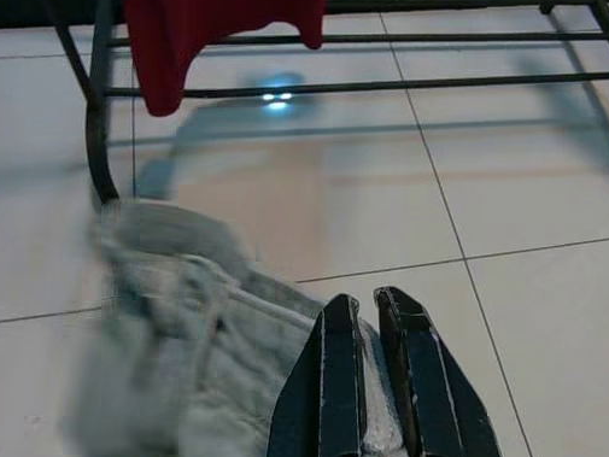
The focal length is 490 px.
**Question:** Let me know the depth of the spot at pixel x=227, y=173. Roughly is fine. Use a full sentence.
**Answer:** The distance between the camera and the spot at pixel x=227, y=173 comes out to 86 cm.

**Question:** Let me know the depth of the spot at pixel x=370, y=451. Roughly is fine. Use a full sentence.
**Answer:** The distance between the camera and the spot at pixel x=370, y=451 comes out to 7 cm.

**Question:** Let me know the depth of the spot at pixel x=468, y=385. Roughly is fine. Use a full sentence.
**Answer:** The distance between the camera and the spot at pixel x=468, y=385 comes out to 8 cm.

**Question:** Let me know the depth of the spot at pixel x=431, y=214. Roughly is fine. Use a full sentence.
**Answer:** The distance between the camera and the spot at pixel x=431, y=214 comes out to 85 cm.

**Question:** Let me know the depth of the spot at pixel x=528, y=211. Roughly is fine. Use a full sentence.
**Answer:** The distance between the camera and the spot at pixel x=528, y=211 comes out to 87 cm.

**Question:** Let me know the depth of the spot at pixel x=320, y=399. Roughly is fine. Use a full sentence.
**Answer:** The distance between the camera and the spot at pixel x=320, y=399 comes out to 8 cm.

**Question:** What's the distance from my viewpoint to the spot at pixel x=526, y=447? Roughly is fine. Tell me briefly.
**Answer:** The spot at pixel x=526, y=447 sits 68 cm from the camera.

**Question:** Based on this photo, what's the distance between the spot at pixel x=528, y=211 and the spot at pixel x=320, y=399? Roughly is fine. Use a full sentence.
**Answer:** A string stretched from the spot at pixel x=528, y=211 to the spot at pixel x=320, y=399 would measure 90 cm.

